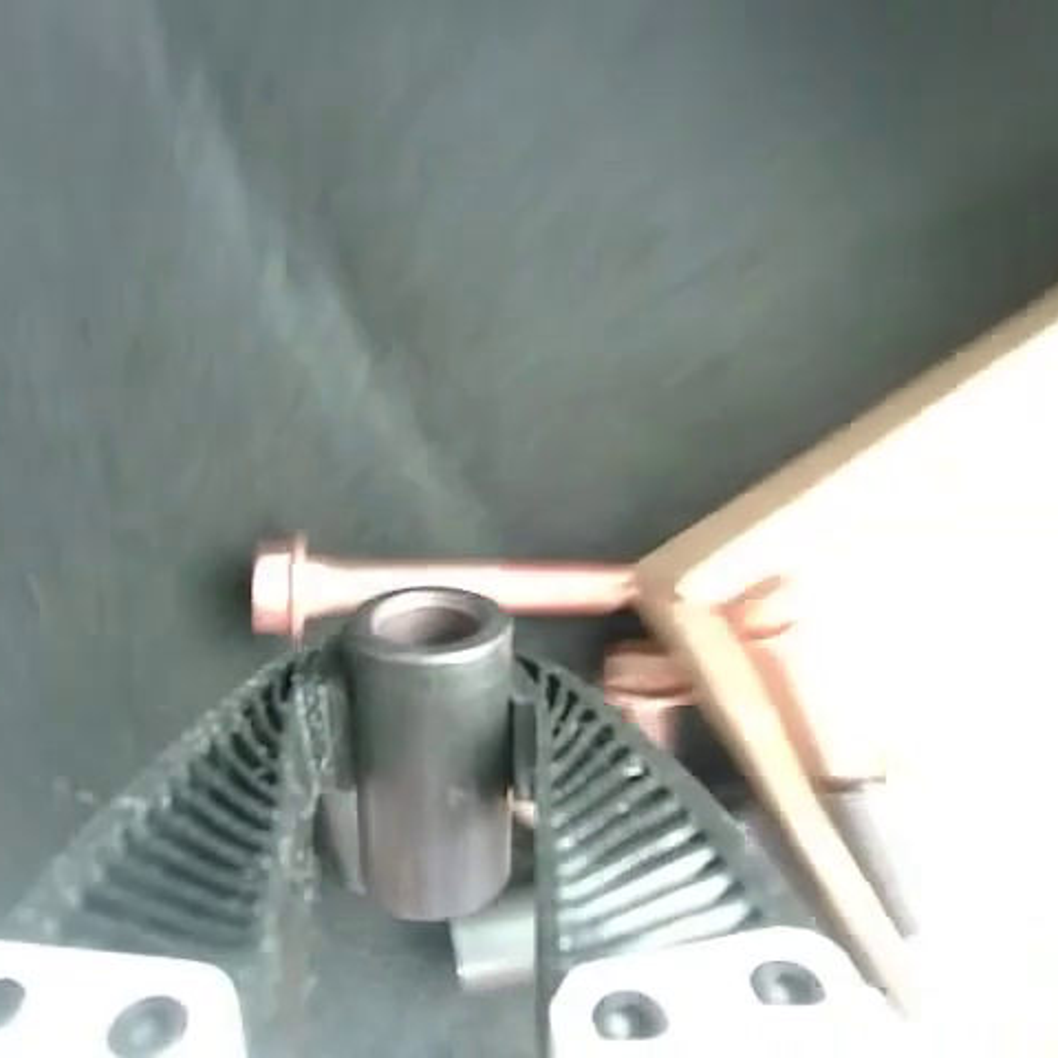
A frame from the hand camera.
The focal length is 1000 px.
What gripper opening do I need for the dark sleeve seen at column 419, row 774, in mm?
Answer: 19 millimetres.
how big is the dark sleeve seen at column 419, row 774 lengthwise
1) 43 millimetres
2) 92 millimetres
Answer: 1) 43 millimetres
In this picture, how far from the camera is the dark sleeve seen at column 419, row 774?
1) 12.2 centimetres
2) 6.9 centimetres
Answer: 1) 12.2 centimetres
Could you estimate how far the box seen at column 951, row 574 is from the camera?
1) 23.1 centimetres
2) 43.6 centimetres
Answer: 1) 23.1 centimetres
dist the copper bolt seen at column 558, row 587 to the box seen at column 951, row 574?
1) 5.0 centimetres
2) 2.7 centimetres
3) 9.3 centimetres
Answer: 3) 9.3 centimetres
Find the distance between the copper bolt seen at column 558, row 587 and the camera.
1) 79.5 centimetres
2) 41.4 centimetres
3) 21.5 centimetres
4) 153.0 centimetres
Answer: 3) 21.5 centimetres
